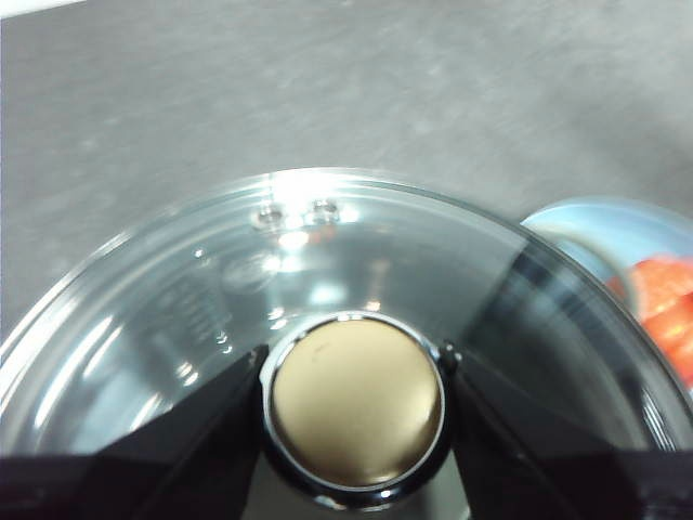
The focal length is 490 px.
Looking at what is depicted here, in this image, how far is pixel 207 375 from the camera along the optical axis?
230 millimetres

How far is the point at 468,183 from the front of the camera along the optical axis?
0.424m

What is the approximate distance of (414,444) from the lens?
0.327 feet

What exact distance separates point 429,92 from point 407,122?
5.3 centimetres

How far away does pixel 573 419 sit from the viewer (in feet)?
0.601

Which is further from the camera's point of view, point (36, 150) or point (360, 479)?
point (36, 150)

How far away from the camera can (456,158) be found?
0.440 meters

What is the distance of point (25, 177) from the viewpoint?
400 mm

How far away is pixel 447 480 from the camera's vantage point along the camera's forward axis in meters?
0.138

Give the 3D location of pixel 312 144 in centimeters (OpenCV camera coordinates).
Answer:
(-3.8, -10.4, 43.9)

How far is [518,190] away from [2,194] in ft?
1.375

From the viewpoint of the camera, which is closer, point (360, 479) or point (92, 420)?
point (360, 479)

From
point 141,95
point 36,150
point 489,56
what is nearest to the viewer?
point 36,150

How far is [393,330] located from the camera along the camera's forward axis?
0.113m

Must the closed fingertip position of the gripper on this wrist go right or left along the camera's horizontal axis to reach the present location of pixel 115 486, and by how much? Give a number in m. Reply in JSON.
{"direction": "left", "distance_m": 0.028}

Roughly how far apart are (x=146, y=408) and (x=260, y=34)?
1.457ft

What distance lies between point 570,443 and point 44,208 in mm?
415

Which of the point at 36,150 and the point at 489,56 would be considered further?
the point at 489,56

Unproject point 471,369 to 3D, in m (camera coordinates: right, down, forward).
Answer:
(0.026, 0.025, 0.111)

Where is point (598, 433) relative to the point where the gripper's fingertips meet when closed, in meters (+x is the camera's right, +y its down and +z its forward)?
(0.087, 0.035, 0.043)

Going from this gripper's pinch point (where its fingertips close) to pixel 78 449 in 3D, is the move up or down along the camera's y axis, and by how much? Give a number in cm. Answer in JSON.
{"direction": "down", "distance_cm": 4.3}

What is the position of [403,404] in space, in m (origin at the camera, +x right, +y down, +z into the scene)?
(0.010, 0.030, 0.103)

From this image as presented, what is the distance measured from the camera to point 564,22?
58.2cm

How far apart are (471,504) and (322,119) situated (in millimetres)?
403

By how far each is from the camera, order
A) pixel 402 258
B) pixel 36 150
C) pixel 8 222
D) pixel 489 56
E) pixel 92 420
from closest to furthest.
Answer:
pixel 92 420
pixel 402 258
pixel 8 222
pixel 36 150
pixel 489 56

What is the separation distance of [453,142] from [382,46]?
0.158 metres

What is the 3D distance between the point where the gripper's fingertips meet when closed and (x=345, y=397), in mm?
29
